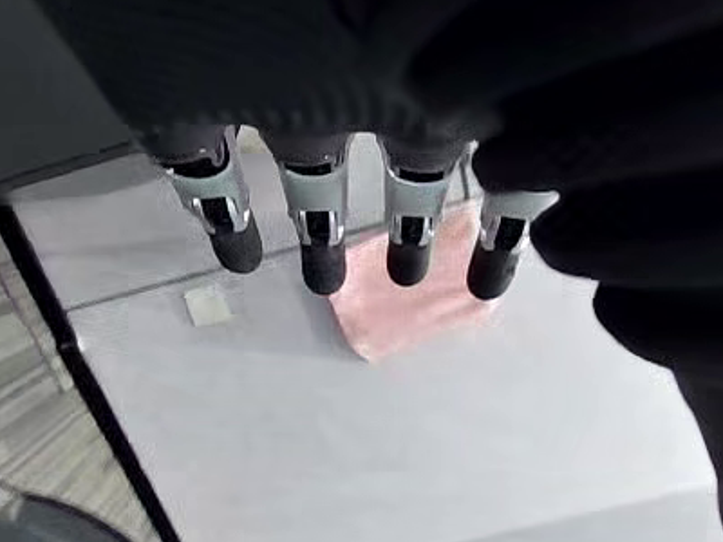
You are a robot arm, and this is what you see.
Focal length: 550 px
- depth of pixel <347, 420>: 105.2 centimetres.
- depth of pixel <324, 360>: 102.8 centimetres.
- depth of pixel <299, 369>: 104.0 centimetres.
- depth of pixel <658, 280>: 6.1 centimetres.
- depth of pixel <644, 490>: 99.4 centimetres.
